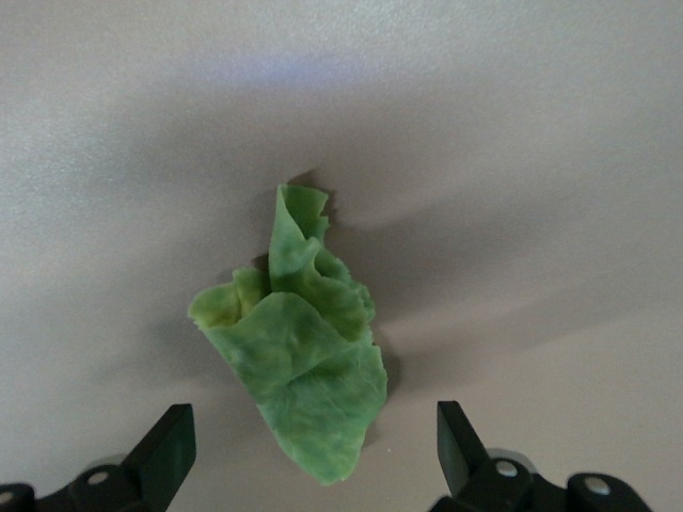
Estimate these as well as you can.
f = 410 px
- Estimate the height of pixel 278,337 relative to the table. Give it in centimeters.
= 2.7
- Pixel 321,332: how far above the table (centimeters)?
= 2.5
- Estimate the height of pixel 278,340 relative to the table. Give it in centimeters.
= 2.8
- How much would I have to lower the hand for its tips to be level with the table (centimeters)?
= 2.6
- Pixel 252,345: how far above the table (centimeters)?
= 3.0
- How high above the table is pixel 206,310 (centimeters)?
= 2.2
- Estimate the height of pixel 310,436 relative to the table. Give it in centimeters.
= 1.5
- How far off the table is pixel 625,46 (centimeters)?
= 0.0
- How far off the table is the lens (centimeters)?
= 15.1
